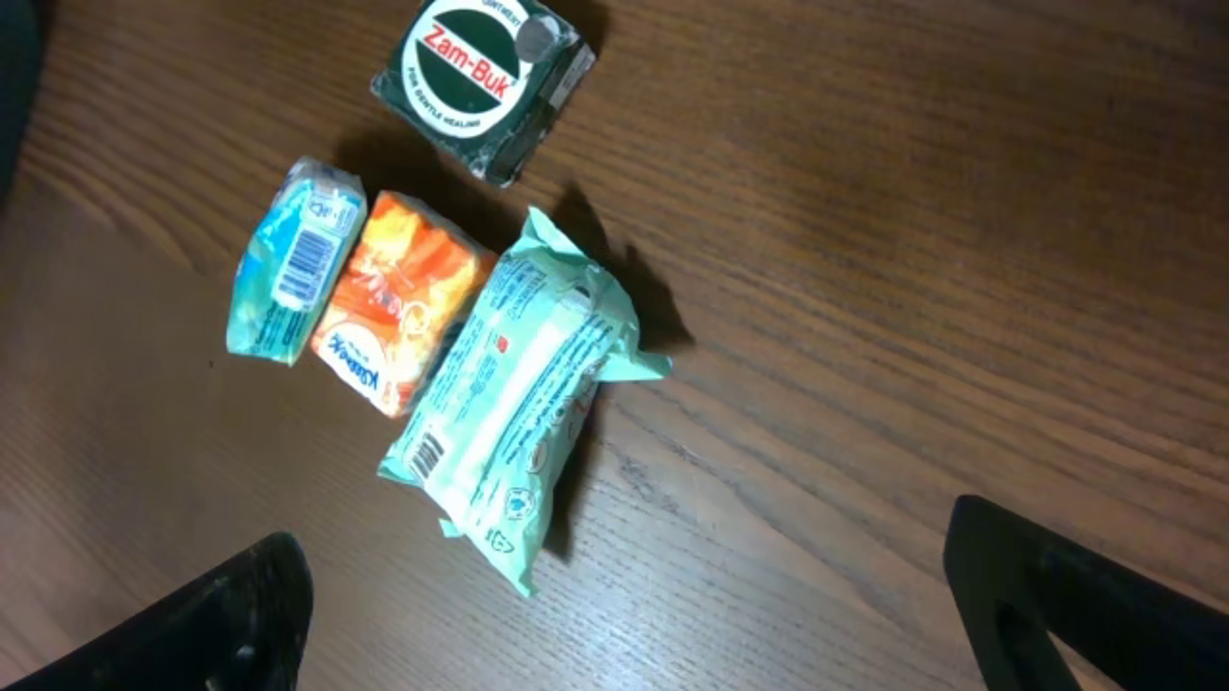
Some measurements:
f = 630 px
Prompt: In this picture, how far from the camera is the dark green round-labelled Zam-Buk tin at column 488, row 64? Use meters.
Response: It's roughly 0.227 meters from the lens.

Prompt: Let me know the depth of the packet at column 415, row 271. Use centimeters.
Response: Roughly 22.9 centimeters from the viewpoint.

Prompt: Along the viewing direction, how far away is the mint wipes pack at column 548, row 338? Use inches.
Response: 8.3 inches from the camera.

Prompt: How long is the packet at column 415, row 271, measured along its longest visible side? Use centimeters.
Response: 7.5 centimeters or so.

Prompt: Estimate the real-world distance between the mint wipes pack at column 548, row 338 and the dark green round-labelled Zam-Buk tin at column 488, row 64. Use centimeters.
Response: roughly 10.5 centimeters

